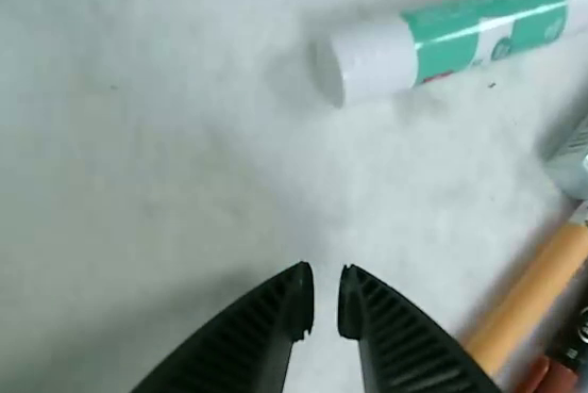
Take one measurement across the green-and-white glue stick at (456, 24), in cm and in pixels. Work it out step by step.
True span ~ 2.3 cm
Edge pixels: (450, 1), (468, 67)
Span in pixels = sqrt((468 - 450)**2 + (67 - 1)**2) = 68 px
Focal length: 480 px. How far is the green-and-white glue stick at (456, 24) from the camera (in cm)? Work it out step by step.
Distance from the camera = focal length * true span / span in pixels = 480 * 2.3 / 68 = 16.2 cm
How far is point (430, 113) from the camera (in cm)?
17.3
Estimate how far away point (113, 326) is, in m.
0.145
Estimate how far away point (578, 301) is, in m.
0.201
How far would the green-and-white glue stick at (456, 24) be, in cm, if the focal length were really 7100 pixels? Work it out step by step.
Distance from the camera = focal length * true span / span in pixels = 7100 * 2.3 / 68 = 240.1 cm
